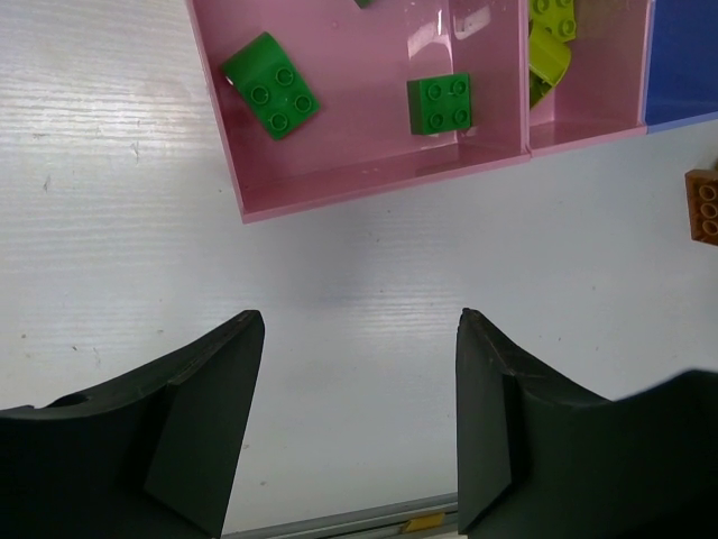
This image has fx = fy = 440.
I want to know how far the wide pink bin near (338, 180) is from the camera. around 23.6 cm
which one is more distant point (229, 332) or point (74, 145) point (74, 145)
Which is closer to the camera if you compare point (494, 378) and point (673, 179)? point (494, 378)
